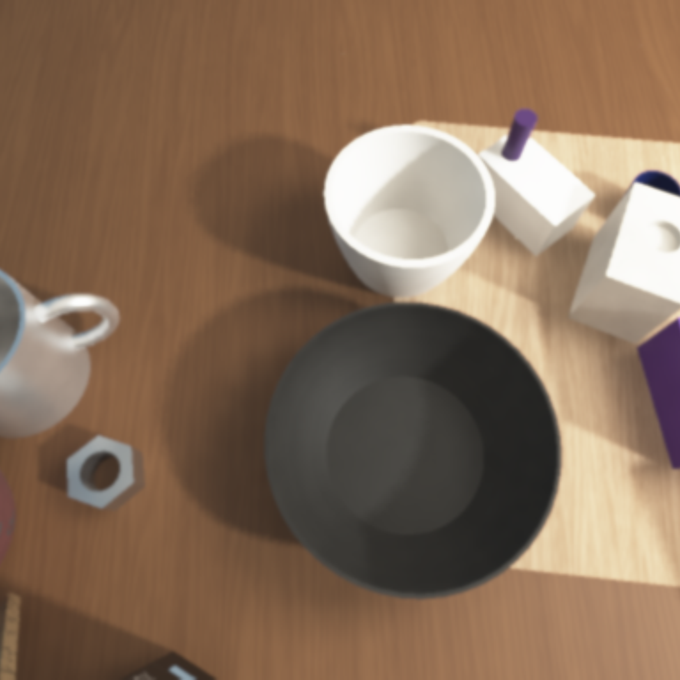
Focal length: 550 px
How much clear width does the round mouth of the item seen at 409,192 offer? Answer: ~3.8 inches.
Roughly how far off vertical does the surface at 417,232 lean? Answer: ~90°.
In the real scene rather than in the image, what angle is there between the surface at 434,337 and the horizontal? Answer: ~58°.
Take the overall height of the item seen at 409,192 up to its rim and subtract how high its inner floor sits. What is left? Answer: ~2.7 inches.
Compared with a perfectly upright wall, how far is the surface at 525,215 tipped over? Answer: ~0°.
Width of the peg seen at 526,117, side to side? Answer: ~0.6 inches.
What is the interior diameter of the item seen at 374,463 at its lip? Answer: ~6.4 inches.
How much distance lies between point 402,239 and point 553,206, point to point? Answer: ~4.2 inches.
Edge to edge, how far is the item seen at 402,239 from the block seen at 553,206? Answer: ~1.1 inches.
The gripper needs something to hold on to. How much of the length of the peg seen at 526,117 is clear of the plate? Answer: ~1.4 inches.
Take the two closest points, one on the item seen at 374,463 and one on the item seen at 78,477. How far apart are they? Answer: ~3.5 inches.
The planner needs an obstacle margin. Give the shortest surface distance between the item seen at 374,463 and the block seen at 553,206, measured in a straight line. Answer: ~3.8 inches.
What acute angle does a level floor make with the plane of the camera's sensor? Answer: ~22°.
